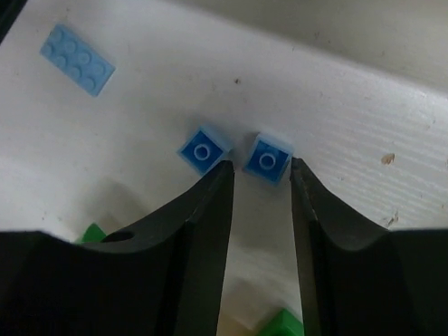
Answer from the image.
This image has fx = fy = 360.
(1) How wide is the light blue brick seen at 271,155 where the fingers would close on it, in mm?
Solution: 16 mm
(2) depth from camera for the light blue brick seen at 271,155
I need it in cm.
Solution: 14 cm
